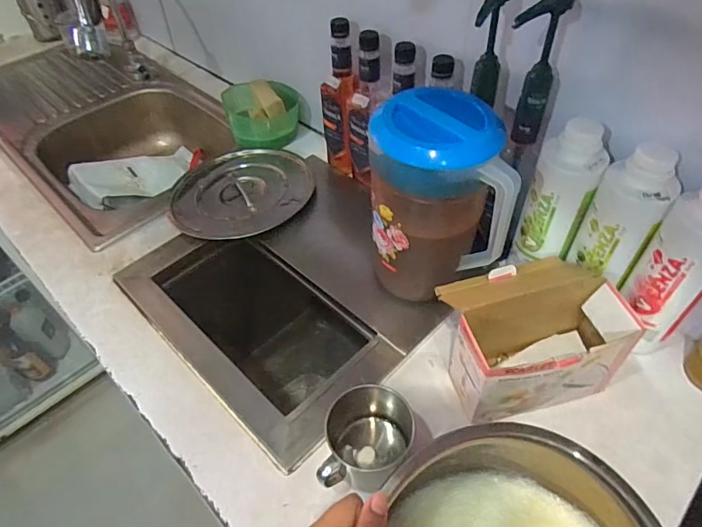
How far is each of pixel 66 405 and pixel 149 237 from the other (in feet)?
3.76

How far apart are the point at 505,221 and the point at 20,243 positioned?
817 millimetres

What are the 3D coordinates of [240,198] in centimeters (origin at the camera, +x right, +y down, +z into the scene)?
(-20.4, -12.0, 86.3)

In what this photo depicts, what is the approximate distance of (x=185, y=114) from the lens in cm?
122.2

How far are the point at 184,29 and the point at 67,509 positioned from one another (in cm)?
151.7

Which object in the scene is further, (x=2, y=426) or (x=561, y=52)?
(x=2, y=426)

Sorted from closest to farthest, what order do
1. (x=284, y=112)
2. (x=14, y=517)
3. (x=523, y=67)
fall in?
(x=523, y=67) → (x=284, y=112) → (x=14, y=517)

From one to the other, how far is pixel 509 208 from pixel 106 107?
1054 millimetres

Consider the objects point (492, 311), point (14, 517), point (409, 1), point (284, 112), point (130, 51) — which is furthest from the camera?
point (14, 517)

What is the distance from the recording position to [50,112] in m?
1.15

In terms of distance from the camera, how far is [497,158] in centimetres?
51.2

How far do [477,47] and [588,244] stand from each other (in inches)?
11.96

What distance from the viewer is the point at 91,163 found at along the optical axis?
112.2 cm

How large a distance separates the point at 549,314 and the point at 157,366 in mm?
529

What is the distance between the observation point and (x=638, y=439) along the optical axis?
556 millimetres

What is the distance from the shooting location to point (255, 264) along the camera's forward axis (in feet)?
3.41

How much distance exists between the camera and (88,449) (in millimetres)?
1609

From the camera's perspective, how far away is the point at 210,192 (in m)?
0.87

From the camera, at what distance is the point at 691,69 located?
19.36 inches

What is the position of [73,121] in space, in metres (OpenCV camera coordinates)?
(-0.660, -0.336, 1.113)

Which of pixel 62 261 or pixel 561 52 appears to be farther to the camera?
pixel 62 261

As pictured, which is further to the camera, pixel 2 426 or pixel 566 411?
pixel 2 426

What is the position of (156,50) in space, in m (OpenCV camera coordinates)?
(-0.550, -0.603, 1.326)
